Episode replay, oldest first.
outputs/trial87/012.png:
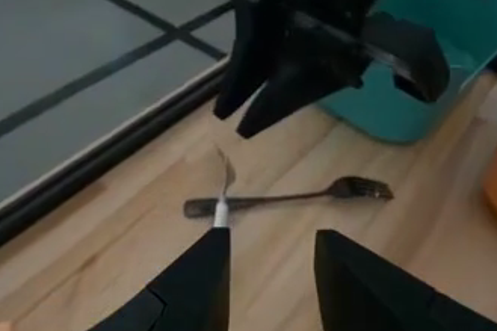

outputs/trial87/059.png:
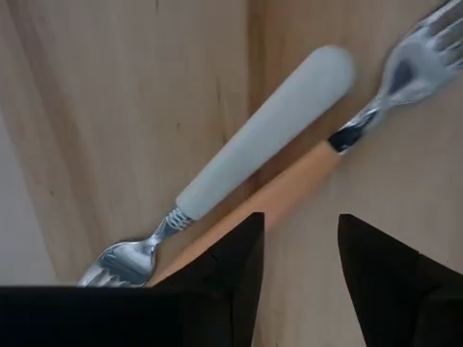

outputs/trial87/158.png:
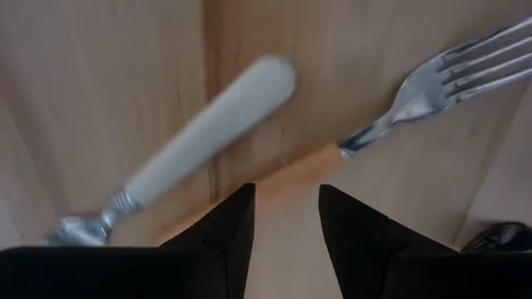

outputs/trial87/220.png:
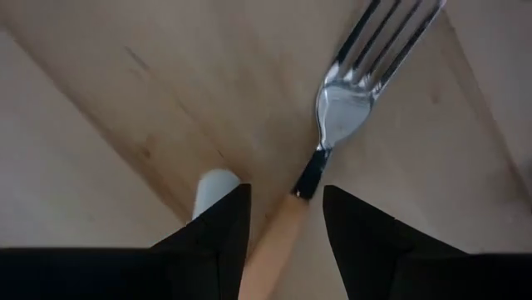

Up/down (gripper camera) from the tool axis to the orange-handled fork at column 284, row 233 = down
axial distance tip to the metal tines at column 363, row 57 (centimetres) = 1.5
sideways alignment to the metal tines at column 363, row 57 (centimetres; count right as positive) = 2.7
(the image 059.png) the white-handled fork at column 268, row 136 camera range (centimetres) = 11.7
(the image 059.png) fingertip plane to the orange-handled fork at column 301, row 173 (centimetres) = 1.5
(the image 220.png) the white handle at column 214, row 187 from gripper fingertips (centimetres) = 3.2
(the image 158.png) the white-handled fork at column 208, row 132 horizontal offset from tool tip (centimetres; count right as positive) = -3.4
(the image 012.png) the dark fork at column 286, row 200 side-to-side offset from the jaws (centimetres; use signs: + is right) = 3.7
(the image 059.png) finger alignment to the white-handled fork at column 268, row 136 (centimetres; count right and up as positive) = [-1.4, 3.0]
